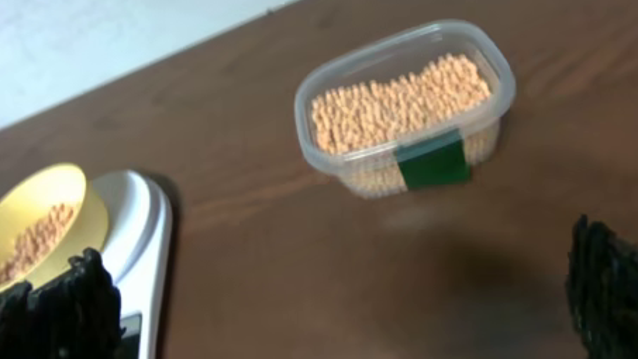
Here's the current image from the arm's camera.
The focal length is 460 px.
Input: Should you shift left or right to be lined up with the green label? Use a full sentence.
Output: For alignment with the green label, the direction of travel is right.
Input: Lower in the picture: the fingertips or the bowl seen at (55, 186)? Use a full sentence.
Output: In the picture, the fingertips appear lower than the bowl seen at (55, 186).
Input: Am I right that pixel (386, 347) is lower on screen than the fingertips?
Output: Yes.
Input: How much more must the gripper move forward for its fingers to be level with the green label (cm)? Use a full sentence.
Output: Only counting the approach direction, the green label is forward of the fingertip plane by 21.4 centimeters.
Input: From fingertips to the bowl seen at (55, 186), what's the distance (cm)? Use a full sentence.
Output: The bowl seen at (55, 186) is located 41.4 centimeters from the end effector's fingertips.
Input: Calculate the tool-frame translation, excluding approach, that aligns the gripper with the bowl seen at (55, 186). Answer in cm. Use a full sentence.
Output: In gripper coordinates, pointing the fingers straight at the bowl seen at (55, 186) calls for a shift of 25.3 centimeters left and 16.1 centimeters down.
